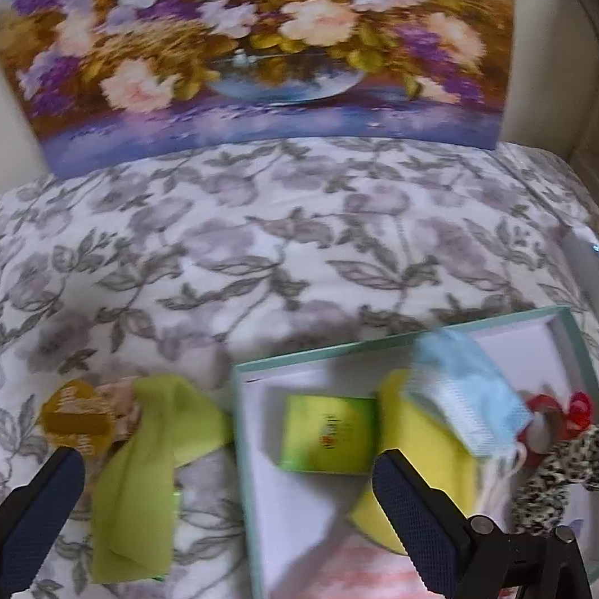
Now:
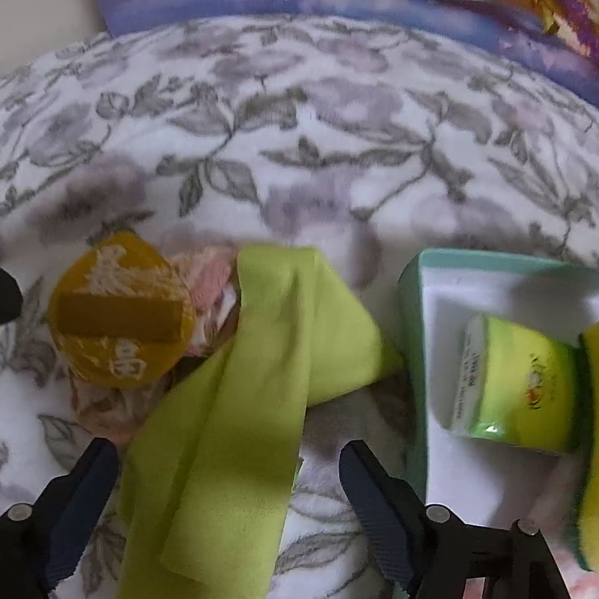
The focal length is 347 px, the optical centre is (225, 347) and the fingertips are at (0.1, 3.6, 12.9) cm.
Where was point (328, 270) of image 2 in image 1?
[187, 384]
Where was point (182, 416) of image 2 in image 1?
[114, 474]
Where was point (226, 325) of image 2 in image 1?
[136, 421]
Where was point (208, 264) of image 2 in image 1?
[125, 388]
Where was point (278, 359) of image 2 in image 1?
[156, 442]
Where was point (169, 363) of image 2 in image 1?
[107, 445]
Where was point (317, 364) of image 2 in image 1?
[181, 442]
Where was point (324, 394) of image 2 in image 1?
[192, 456]
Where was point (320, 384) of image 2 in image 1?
[188, 451]
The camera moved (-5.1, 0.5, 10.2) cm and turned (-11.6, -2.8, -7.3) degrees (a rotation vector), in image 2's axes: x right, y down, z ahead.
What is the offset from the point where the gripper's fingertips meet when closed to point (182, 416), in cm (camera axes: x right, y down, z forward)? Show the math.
Same point in image 1: (114, 474)
Lens distortion: too large to triangulate
Estimated depth ≈ 11.3 cm
Right of the camera = (x − centre x) × depth ÷ focal length = (182 − 225) × 11.3 ÷ 347 = -1.4 cm
Down from the camera = (y − centre y) × depth ÷ focal length = (416 − 347) × 11.3 ÷ 347 = 2.2 cm
From the fingertips = (right, down, depth) − fingertips = (-1.4, 2.2, 11.3) − (0.1, 3.6, 12.9) = (-1.5, -1.4, -1.6) cm
Is that point where the fingertips would close? maybe
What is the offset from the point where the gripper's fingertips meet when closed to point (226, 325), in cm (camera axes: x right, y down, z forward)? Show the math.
Same point in image 1: (136, 421)
Lens distortion: too large to triangulate
Estimated depth ≈ 12.6 cm
Right of the camera = (x − centre x) × depth ÷ focal length = (226 − 225) × 12.6 ÷ 347 = 0.0 cm
Down from the camera = (y − centre y) × depth ÷ focal length = (325 − 347) × 12.6 ÷ 347 = -0.8 cm
From the fingertips = (right, down, depth) − fingertips = (0.0, -0.8, 12.6) − (0.1, 3.6, 12.9) = (-0.1, -4.4, -0.3) cm
Is that point where the fingertips would close? no
